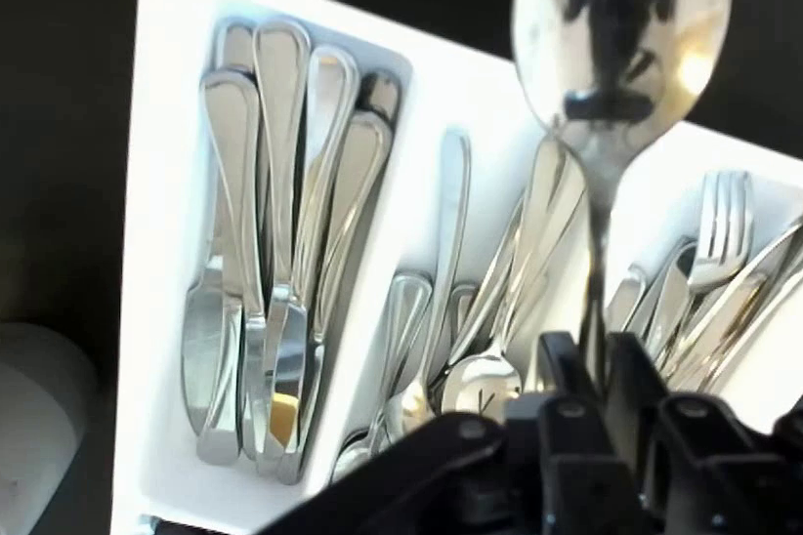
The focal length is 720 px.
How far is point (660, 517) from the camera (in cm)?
13.1
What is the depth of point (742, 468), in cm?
10.3
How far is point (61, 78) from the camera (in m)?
0.301
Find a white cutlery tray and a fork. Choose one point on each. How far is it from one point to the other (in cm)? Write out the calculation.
White cutlery tray: pixel (154, 258), depth ≈ 29.9 cm
Fork: pixel (725, 222), depth ≈ 30.6 cm
Offset across the image ≈ 24.1 cm
Depth offset = 30.6 - 29.9 = 0.7 cm
Distance = sqrt(offset across the image^2 + depth offset^2) = sqrt(24.1^2 + 0.7^2) = 24.1 cm
